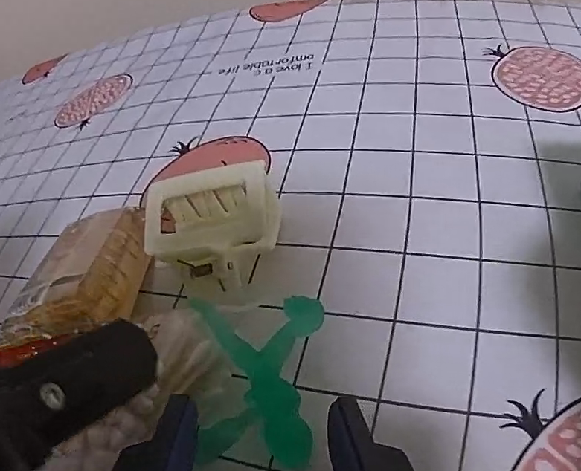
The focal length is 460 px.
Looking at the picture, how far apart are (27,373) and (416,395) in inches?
4.39

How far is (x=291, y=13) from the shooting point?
0.33m

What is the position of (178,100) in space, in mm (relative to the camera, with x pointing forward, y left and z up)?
(290, 73, 91)

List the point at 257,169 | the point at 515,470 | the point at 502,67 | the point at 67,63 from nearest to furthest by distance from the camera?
the point at 515,470, the point at 257,169, the point at 502,67, the point at 67,63

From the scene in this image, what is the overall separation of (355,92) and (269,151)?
0.202ft

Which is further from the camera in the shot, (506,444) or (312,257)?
(312,257)

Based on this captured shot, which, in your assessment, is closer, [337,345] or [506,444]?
[506,444]

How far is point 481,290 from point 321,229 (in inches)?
2.72

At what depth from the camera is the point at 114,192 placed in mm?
244

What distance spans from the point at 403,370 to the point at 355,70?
18.5 cm

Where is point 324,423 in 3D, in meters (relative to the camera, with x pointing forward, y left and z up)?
(0.136, -0.011, -0.059)

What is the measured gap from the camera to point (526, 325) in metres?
0.14

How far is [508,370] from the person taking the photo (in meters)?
0.13

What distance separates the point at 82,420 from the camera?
83 mm

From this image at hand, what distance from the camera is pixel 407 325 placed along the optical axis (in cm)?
15.1

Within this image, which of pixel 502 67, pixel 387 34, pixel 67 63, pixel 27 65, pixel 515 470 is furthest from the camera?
pixel 27 65

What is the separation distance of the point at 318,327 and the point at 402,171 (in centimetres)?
8.8

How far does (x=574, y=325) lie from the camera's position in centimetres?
13.4

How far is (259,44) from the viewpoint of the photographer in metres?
0.31

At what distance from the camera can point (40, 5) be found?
434mm

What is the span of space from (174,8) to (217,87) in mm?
187

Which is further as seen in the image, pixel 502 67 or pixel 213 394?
pixel 502 67

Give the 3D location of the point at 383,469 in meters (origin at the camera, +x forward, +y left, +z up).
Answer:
(0.082, -0.019, -0.046)
